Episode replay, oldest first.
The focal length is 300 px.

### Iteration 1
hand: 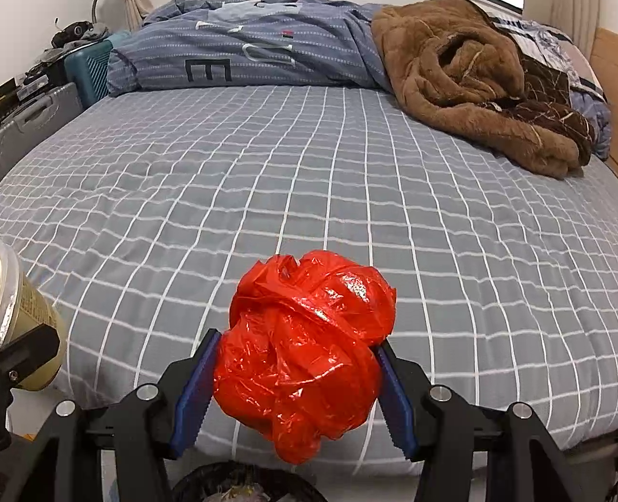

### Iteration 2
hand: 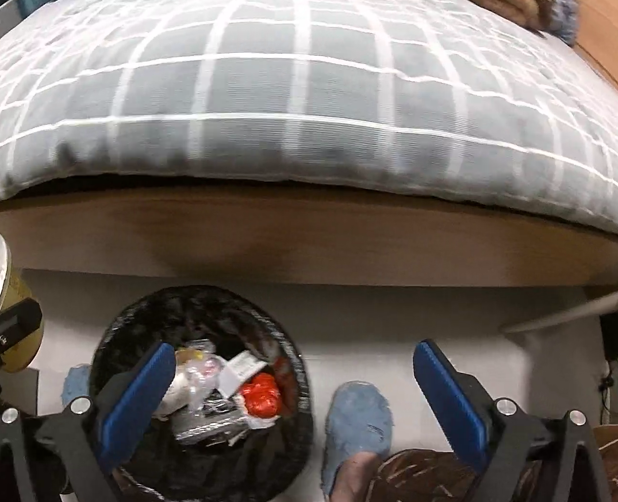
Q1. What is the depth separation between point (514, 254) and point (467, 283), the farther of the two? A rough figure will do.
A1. about 81 mm

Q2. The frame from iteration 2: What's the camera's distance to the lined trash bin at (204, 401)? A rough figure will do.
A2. about 431 mm

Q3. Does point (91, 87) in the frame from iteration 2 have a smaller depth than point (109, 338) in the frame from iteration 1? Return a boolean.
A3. true

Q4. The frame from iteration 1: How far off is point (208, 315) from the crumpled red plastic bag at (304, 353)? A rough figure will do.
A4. about 181 mm

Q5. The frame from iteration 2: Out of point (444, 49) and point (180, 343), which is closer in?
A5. point (444, 49)

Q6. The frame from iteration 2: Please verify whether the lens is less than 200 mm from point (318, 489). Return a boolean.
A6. false

